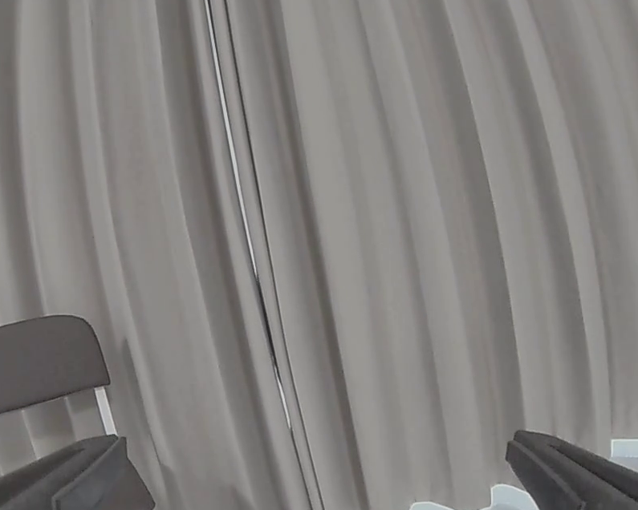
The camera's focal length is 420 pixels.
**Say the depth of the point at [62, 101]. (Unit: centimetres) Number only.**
106.2

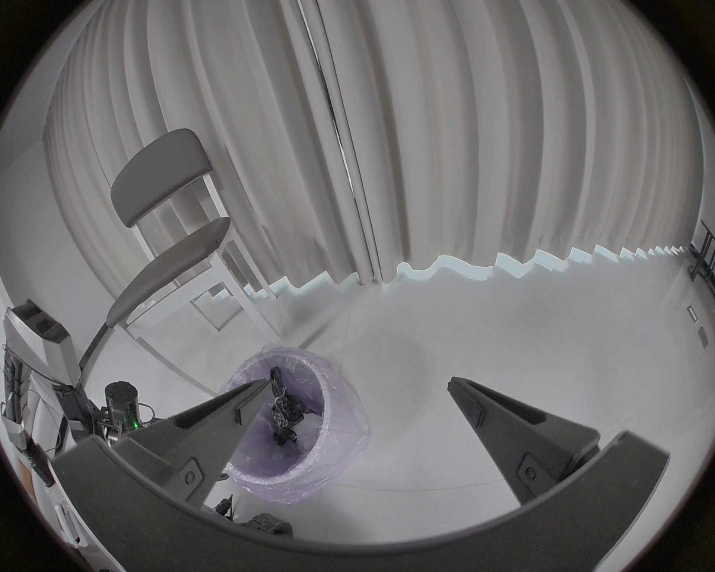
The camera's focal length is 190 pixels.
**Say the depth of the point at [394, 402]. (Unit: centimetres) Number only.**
43.7

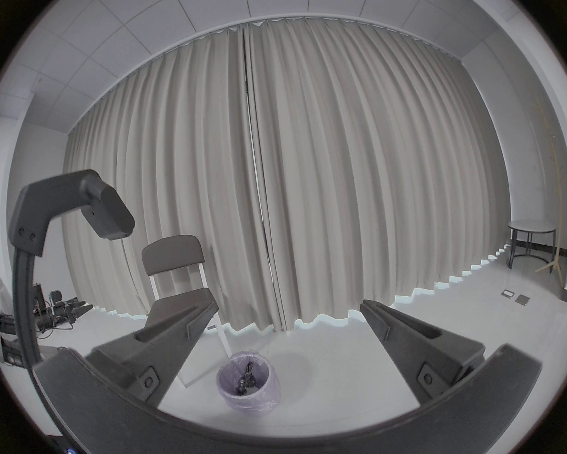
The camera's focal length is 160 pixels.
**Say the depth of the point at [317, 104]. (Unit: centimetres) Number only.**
89.8

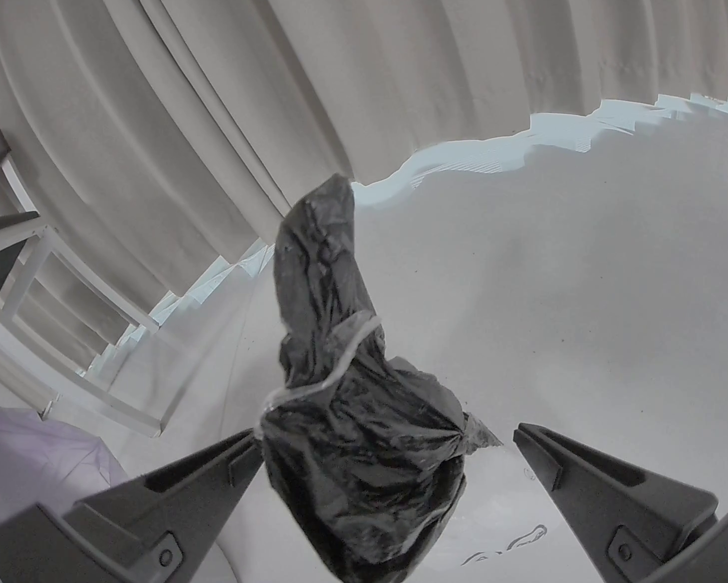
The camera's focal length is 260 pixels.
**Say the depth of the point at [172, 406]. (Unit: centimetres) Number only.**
35.4

